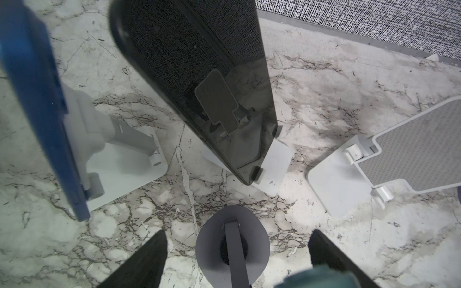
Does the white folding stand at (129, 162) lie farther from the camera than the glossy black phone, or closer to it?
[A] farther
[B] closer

[A] farther

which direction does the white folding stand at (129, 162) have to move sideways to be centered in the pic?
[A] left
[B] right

[B] right

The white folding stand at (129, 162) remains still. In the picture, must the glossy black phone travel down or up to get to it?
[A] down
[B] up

[A] down

